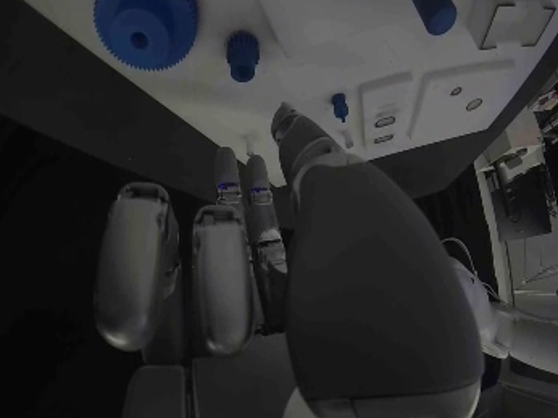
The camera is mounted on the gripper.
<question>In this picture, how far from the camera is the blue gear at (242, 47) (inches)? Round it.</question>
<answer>about 5 in</answer>
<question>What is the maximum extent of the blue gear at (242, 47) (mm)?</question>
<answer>about 27 mm</answer>
